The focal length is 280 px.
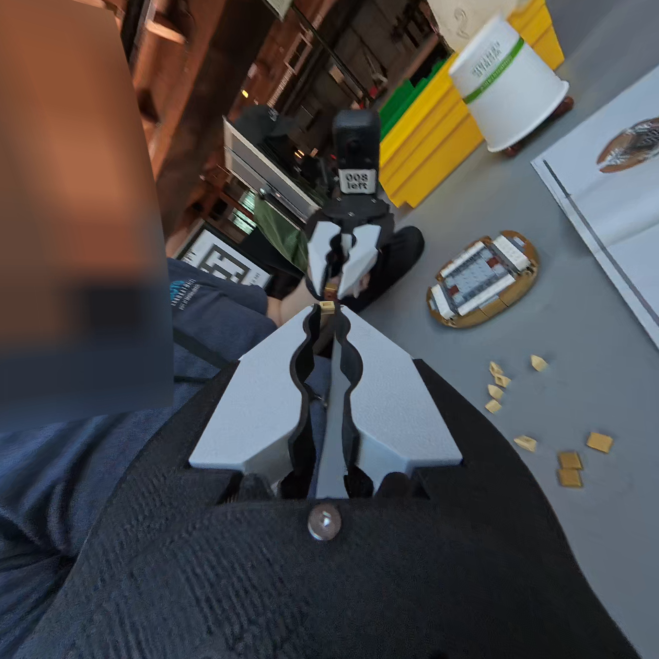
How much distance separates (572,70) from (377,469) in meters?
0.56

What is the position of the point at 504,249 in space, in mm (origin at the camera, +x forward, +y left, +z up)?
(249, -157, 72)

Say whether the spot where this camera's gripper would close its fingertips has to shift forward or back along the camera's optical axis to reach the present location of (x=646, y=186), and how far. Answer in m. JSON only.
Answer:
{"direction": "forward", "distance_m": 0.028}

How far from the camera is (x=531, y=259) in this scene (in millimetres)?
220

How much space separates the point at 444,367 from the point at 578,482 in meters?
0.12

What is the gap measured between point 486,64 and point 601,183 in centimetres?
19.8

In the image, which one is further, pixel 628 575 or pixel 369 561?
pixel 628 575

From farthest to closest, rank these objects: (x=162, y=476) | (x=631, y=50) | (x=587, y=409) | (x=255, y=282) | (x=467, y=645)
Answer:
1. (x=255, y=282)
2. (x=631, y=50)
3. (x=587, y=409)
4. (x=162, y=476)
5. (x=467, y=645)

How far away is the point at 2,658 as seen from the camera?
0.18 metres

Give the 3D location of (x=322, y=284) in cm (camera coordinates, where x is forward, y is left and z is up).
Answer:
(23.1, 0.6, 3.8)

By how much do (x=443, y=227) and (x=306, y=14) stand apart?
6794mm

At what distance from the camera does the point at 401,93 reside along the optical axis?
1.36 m

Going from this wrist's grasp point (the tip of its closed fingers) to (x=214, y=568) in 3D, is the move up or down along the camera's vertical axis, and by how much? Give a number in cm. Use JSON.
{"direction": "down", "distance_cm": 5.2}

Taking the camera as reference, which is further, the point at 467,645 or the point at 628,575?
the point at 628,575

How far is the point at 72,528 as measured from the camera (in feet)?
0.74

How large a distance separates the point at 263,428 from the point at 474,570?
0.05 m

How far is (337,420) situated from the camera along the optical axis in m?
0.34

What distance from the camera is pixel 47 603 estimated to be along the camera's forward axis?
0.678 ft

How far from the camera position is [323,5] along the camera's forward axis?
15.327 feet

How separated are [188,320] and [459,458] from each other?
1.261ft

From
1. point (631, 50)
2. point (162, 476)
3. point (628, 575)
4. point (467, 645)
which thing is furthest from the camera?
point (631, 50)

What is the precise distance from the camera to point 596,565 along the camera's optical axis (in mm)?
120

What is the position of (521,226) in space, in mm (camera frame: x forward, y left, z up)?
(273, -189, 102)

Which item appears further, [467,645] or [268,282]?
[268,282]

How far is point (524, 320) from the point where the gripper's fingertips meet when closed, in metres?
0.16

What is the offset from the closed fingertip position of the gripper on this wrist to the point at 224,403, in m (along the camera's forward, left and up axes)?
(-0.074, 0.028, -0.034)

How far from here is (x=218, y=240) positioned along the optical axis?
96.4 cm
